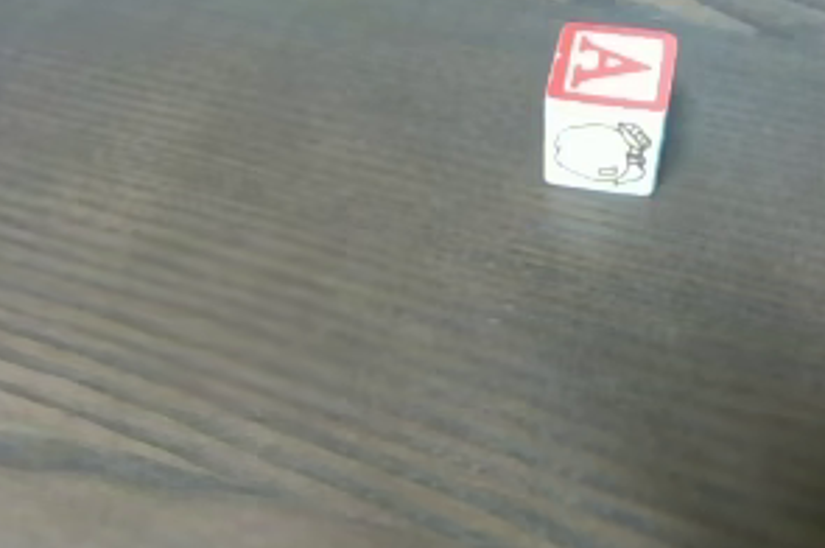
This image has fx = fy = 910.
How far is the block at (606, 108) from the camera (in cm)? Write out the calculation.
True size ≈ 4.1 cm
Edge pixels: (595, 187), (618, 27)
Size in pixels = √((618 - 595)² + (187 - 27)²) = 162 px
Depth = focal length · true size / size in pixels = 910 · 4.1 / 162 = 23.0 cm
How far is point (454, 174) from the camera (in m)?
0.250
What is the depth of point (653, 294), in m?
0.229
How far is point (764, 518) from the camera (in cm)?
19.9
